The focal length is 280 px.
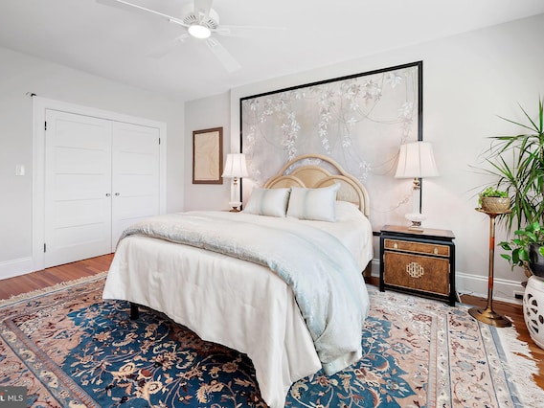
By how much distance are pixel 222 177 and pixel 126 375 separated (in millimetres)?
3422

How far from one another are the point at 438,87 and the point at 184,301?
10.3 ft

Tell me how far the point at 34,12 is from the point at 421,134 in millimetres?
3876

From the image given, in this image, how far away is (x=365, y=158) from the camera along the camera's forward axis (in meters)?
3.32

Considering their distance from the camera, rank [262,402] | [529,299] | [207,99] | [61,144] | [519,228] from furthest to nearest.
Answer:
[207,99]
[61,144]
[519,228]
[529,299]
[262,402]

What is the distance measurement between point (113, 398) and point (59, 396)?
0.29 m

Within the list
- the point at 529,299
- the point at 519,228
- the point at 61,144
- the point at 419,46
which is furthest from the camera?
the point at 61,144

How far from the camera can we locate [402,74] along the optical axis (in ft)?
10.1

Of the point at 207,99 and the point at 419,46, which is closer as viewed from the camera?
the point at 419,46

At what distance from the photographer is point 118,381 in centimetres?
154

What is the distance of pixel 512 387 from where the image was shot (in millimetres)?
1536

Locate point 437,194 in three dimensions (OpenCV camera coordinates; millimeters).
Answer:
(1734, -97, 2973)

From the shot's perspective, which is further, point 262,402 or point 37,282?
point 37,282

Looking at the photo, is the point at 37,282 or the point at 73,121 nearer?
the point at 37,282

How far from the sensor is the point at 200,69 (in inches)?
146

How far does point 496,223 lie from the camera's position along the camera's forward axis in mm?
2725

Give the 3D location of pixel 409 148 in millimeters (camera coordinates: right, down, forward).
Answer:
(1361, -548, 2800)

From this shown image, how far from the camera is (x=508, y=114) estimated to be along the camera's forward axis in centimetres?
264

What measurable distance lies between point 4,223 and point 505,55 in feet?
18.2

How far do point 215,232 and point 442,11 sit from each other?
8.91ft

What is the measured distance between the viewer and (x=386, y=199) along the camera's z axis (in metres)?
3.21

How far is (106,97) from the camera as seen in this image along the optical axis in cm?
408

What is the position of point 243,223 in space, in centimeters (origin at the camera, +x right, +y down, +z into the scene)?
(-21, 14, 205)
